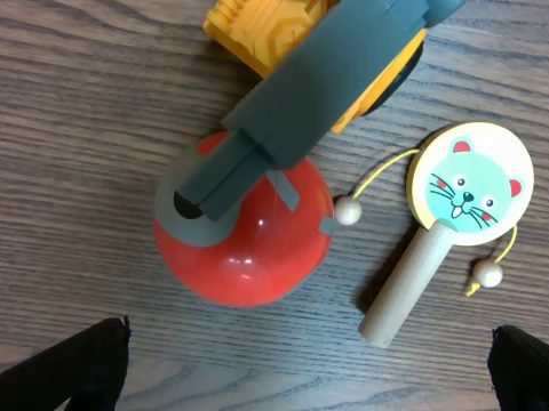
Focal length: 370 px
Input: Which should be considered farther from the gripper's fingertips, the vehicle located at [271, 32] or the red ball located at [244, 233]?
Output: vehicle
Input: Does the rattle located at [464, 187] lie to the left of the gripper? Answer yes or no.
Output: No
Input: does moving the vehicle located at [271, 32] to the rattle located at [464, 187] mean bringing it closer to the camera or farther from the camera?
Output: farther
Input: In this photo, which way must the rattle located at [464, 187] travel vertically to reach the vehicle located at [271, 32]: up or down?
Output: up
